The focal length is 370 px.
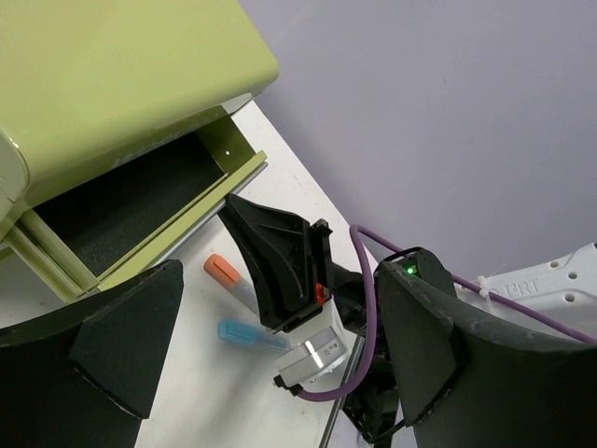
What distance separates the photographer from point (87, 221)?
275 mm

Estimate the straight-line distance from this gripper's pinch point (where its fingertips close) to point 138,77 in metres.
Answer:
0.16

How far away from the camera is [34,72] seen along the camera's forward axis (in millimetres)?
172

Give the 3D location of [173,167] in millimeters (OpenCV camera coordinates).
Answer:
(-119, -60, 367)

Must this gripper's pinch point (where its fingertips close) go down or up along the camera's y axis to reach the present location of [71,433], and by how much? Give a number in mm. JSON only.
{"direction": "down", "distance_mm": 28}

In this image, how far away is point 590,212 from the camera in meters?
0.63

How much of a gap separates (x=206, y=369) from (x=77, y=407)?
343 millimetres

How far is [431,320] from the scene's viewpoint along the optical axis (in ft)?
0.30

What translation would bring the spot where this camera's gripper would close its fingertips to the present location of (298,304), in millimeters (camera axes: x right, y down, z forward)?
(11, 47, 153)

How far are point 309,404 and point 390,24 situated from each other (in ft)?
1.97

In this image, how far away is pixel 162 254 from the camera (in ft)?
0.87

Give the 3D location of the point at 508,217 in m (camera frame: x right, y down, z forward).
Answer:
(0.411, -0.018, 0.687)

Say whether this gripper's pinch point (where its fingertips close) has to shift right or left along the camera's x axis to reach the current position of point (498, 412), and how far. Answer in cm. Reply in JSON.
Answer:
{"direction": "right", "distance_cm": 4.1}

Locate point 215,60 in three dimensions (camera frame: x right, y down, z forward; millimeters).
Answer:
(-61, -133, 289)

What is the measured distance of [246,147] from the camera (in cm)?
40.0

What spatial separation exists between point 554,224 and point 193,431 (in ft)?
2.24

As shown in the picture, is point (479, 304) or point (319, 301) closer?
point (319, 301)

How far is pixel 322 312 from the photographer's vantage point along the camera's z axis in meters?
0.30

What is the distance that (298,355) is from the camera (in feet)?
0.89

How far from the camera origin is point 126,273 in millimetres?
235

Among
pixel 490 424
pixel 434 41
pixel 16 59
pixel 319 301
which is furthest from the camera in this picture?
pixel 434 41

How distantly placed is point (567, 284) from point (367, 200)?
18.35 inches

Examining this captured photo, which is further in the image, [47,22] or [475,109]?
[475,109]

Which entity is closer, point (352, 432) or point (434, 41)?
point (352, 432)

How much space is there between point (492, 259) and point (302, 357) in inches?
24.24

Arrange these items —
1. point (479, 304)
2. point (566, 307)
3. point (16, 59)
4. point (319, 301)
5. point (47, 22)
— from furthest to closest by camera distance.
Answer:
point (479, 304) → point (566, 307) → point (319, 301) → point (47, 22) → point (16, 59)

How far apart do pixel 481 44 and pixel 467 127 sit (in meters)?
0.13
